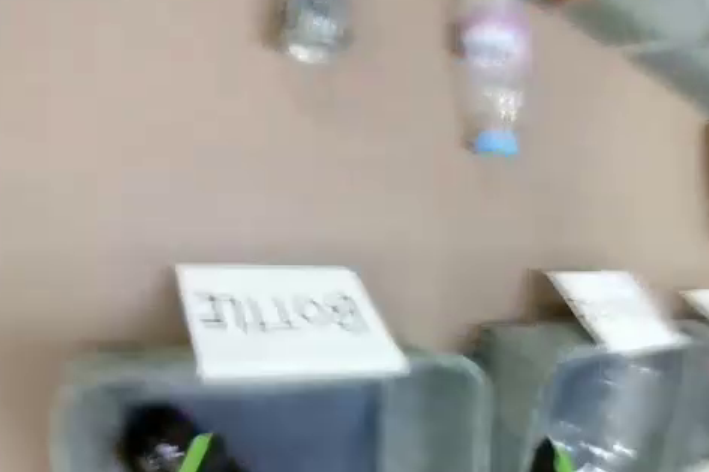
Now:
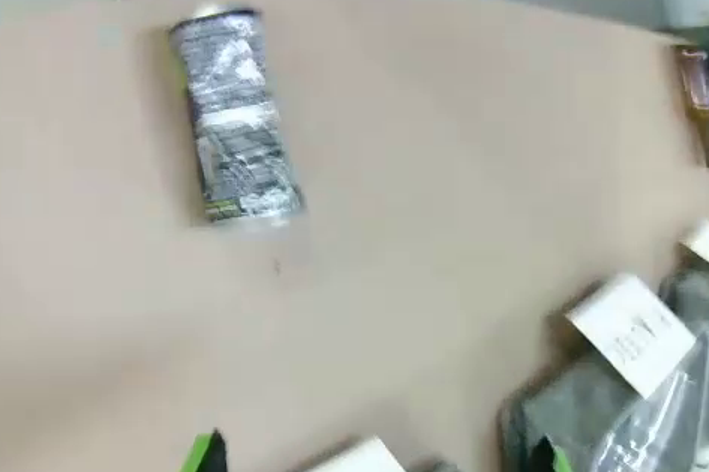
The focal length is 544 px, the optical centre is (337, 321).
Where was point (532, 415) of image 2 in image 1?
[501, 335]
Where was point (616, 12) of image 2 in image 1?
hidden
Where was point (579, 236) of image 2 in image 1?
[578, 222]
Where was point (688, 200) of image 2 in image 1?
[698, 262]
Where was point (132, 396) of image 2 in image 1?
[171, 137]
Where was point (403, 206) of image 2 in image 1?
[425, 111]
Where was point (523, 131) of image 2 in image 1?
[544, 111]
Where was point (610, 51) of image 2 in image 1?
[643, 97]
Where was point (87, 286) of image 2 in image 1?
[174, 49]
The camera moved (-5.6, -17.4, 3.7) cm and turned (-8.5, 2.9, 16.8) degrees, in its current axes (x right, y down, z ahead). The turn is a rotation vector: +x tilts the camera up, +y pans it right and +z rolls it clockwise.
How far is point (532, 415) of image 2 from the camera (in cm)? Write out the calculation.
Match in image 1: (501, 335)
Lens distortion: too large to triangulate
Depth: about 43.2 cm
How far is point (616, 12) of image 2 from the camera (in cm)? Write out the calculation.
Match in image 1: hidden, so can't triangulate
Depth: about 240.3 cm
